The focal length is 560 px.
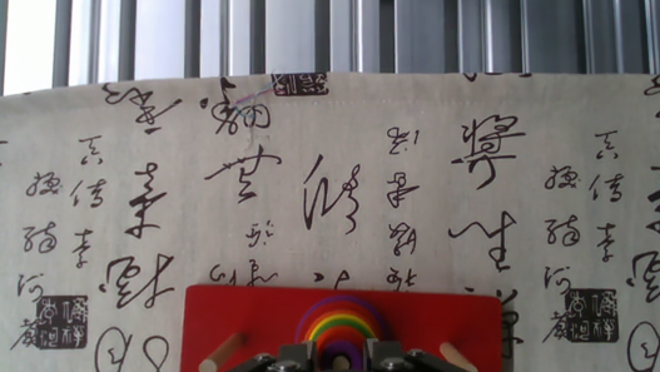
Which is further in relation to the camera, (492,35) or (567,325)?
(492,35)

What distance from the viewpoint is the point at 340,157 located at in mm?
336

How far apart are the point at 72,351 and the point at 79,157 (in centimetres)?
11.2

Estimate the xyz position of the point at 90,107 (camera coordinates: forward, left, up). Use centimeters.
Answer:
(33.4, 13.8, 4.5)

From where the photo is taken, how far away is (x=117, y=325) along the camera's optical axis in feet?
1.08

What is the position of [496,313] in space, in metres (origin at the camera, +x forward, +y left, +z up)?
(0.313, -0.093, -0.072)

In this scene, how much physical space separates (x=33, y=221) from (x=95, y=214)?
3.7cm

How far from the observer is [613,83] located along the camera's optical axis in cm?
32.4

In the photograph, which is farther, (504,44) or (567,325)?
(504,44)

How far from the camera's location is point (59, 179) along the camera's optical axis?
1.117 ft

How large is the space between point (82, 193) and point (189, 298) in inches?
3.57

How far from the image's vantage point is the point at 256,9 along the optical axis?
351mm

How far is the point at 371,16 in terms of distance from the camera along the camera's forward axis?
34.8 centimetres

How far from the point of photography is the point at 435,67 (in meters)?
0.34

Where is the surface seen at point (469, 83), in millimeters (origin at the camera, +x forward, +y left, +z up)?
(327, -81, 60)

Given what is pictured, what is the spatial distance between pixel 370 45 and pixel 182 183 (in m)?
0.14

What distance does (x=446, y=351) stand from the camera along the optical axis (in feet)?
0.98

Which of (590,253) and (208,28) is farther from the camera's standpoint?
(208,28)

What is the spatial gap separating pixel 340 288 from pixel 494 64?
0.536 feet

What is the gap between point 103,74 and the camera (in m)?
0.35

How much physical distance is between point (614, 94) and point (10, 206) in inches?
14.12
